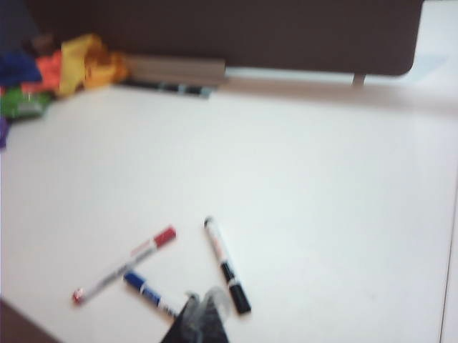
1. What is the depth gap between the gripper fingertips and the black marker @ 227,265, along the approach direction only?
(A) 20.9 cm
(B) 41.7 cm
A
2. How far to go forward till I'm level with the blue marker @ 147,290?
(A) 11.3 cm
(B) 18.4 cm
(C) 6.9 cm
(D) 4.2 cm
B
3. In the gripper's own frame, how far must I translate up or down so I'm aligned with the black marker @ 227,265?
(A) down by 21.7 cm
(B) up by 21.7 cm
A
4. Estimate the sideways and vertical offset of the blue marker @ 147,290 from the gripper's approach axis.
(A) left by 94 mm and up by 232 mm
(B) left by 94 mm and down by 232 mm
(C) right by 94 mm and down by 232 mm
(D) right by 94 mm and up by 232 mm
B
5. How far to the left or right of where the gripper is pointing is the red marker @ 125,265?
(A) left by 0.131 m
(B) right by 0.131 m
A
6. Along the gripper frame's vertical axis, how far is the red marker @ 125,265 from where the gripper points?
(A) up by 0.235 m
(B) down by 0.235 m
B
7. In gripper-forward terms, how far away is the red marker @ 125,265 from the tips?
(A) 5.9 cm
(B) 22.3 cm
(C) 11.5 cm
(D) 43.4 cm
B
